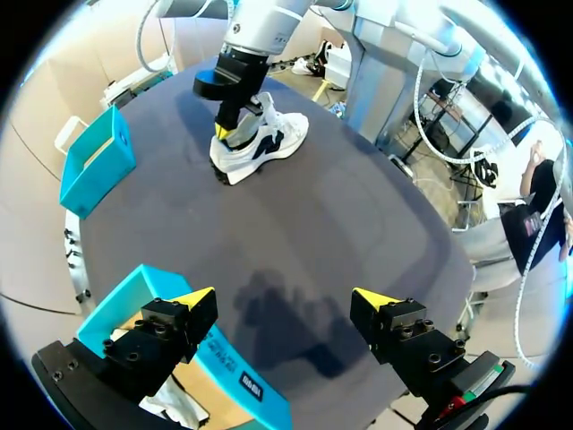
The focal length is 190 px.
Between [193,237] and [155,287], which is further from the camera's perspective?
[193,237]

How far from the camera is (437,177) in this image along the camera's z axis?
1508mm

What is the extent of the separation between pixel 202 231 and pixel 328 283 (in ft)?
0.963

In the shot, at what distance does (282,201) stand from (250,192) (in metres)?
0.079

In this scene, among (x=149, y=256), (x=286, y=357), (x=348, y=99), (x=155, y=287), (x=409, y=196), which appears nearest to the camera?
(x=155, y=287)

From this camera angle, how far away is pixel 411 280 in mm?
371

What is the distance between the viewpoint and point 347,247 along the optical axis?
0.398 meters

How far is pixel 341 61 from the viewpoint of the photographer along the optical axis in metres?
1.621

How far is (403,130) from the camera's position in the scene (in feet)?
5.671

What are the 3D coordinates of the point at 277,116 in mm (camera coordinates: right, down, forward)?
(-18, -235, 390)

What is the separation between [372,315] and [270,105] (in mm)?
406

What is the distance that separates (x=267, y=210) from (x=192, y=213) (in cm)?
17.8

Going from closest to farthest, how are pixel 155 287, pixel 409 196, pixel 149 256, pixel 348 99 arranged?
pixel 155 287 < pixel 149 256 < pixel 409 196 < pixel 348 99

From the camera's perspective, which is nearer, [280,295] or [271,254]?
[280,295]

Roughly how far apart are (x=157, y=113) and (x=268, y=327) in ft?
2.837

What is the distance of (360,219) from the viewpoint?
0.424 meters

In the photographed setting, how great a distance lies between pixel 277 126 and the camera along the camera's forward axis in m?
0.401

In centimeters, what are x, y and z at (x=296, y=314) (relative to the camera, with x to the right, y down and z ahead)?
(2.4, 18.9, 34.2)

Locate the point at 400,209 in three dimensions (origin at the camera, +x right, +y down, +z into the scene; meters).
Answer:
(0.311, -0.028, 0.442)

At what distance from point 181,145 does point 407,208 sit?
0.692 metres

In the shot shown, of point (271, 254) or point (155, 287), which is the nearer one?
point (155, 287)

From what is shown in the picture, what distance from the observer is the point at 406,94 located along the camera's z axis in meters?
0.553

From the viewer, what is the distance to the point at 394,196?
455 millimetres
